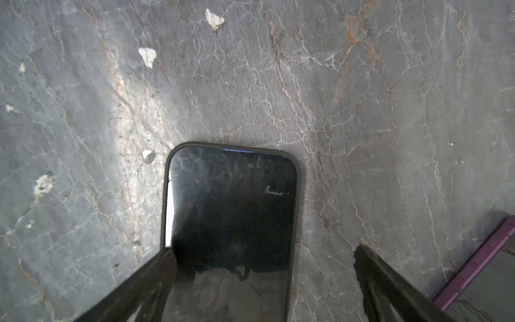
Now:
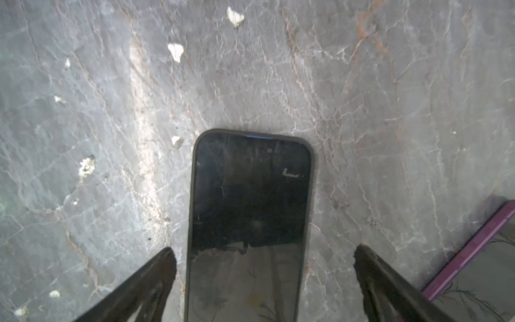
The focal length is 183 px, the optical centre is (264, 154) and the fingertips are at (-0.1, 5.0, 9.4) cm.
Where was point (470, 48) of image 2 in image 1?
[467, 55]
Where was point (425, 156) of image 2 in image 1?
[421, 170]
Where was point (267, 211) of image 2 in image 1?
[248, 233]
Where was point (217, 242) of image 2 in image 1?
[192, 268]
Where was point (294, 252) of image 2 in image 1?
[279, 280]
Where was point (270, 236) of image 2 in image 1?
[252, 261]
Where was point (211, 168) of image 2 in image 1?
[184, 185]
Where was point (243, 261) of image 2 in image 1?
[221, 290]
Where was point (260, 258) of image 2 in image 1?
[240, 287]
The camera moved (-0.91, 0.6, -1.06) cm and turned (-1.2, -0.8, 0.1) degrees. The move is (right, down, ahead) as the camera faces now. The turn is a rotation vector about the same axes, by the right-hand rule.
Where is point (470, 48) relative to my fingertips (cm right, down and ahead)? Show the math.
Same point in image 1: (467, 55)
Lens distortion: small
Corrected for the turn = (467, 55) rotated by (1.2, 0.8, -0.1) degrees = (475, 48)
Parallax in x = 475 - 470 = 5 px, too small to triangulate
Estimated depth ~ 13.7 cm
Right of the camera ~ 15.6 cm
Down from the camera ~ -7.5 cm
From the fingertips = (right, down, depth) - fingertips = (15.6, -7.5, 13.7) - (-0.1, 5.0, 9.4) = (15.7, -12.5, 4.3) cm
If I closed now, would that point be between the fingertips? no
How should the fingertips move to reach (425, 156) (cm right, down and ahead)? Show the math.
Same point in image 1: (421, 170)
Lens distortion: small, but non-square pixels can throw off triangulation
Estimated depth ~ 13.9 cm
Right of the camera = (x - centre x) * depth / focal length = (425 - 264) * 13.9 / 183 = 12.2 cm
Down from the camera = (y - centre y) * depth / focal length = (156 - 154) * 13.9 / 183 = 0.2 cm
From the fingertips = (right, down, depth) - fingertips = (12.2, 0.2, 13.9) - (-0.1, 5.0, 9.4) = (12.3, -4.8, 4.5) cm
If I closed now, would that point be between the fingertips? no
